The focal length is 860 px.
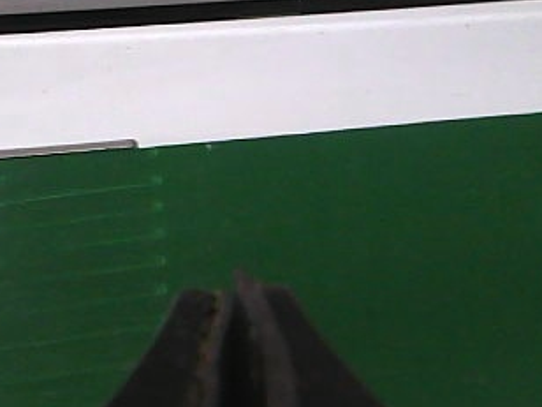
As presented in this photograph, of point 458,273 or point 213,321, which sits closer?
point 213,321

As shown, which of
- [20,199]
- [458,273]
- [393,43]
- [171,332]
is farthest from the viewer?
[393,43]

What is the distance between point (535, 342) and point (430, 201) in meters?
0.074

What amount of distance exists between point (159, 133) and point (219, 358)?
1.330 ft

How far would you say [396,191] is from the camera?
37.4cm

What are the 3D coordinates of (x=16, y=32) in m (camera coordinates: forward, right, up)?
(0.564, -0.170, 0.114)

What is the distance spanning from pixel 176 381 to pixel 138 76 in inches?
17.97

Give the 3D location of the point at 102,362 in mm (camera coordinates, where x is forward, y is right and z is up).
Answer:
(319, -62, -58)

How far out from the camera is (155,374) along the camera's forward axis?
0.093m

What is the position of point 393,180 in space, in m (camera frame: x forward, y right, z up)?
(0.378, 0.053, 0.010)

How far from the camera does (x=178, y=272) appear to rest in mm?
346

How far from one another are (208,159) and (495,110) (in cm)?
20.4

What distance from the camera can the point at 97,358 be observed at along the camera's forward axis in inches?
12.57

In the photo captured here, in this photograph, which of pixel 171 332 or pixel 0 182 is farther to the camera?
pixel 0 182

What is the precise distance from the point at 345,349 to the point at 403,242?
0.057 m

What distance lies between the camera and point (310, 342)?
10.2 centimetres

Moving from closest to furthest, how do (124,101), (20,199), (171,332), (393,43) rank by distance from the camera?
(171,332)
(20,199)
(124,101)
(393,43)

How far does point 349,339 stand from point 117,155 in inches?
5.39

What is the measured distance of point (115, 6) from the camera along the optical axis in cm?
56.3

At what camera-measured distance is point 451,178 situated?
1.244 ft

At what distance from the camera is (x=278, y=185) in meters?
0.376

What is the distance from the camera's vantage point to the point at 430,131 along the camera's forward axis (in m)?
0.399

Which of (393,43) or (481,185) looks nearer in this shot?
(481,185)
